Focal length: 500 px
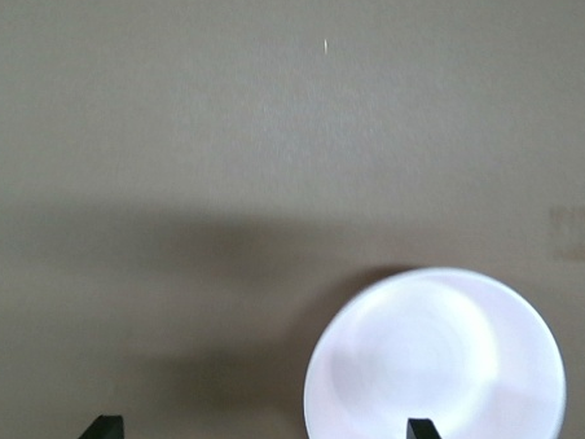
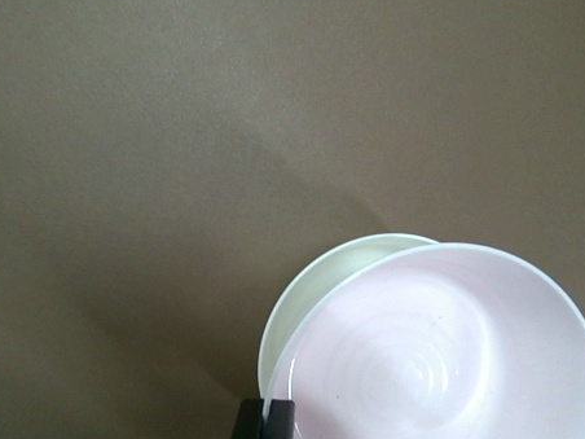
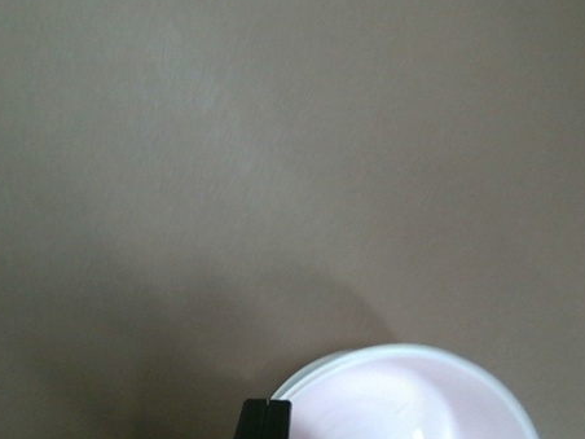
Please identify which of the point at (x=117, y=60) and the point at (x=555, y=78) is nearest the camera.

The point at (x=117, y=60).

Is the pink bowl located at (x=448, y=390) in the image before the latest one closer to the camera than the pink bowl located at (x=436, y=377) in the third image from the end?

Yep.

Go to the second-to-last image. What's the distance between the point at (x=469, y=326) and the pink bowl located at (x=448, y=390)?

About 2.8cm.

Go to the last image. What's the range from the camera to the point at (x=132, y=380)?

About 20.6cm.

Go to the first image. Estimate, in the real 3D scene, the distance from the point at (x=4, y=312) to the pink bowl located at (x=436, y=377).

About 22.7cm.

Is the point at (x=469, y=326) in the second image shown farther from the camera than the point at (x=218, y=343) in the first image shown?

Nope.

